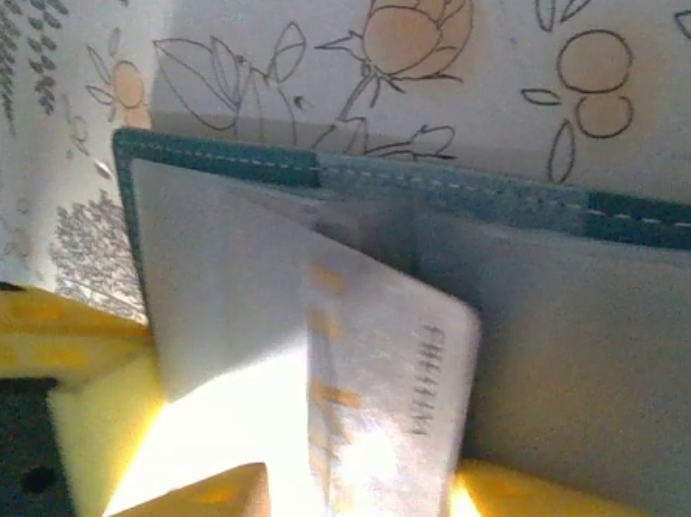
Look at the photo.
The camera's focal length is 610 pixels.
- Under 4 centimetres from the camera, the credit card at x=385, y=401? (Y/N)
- N.
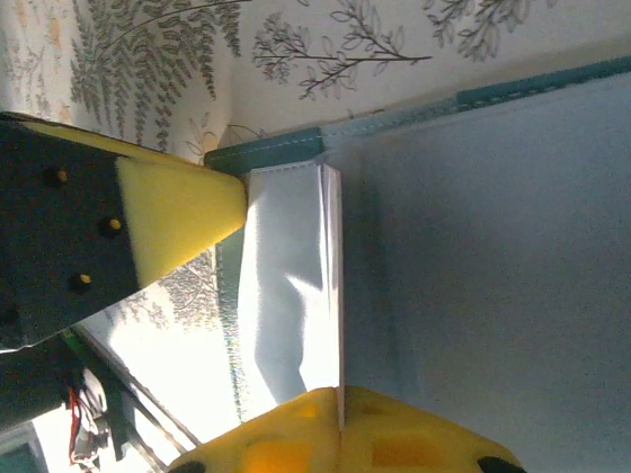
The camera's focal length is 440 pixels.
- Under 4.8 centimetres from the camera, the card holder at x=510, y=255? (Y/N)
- N.
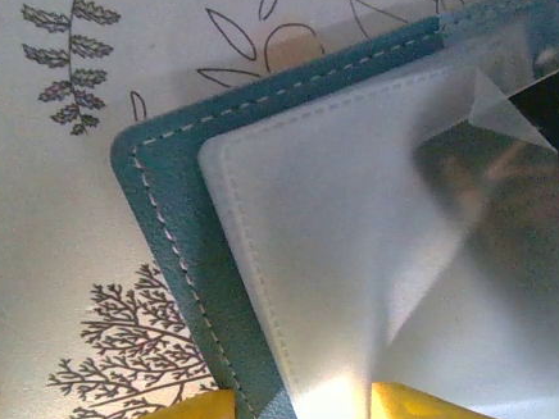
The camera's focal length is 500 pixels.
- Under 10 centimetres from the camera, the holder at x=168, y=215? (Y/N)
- Y.
